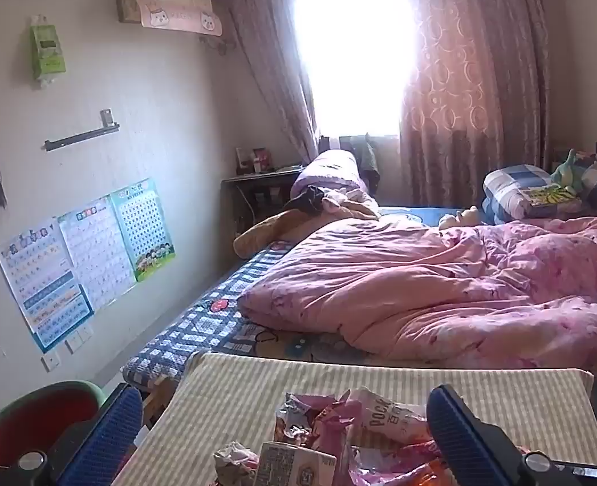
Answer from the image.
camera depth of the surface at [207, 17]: 226 cm.
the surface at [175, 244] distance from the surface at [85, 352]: 100 cm.
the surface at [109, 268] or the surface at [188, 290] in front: The surface at [109, 268].
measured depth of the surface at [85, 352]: 157 cm.
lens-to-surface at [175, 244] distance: 234 cm.
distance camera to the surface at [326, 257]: 121 cm.
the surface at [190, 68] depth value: 246 cm.
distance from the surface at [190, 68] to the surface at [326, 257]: 214 cm.
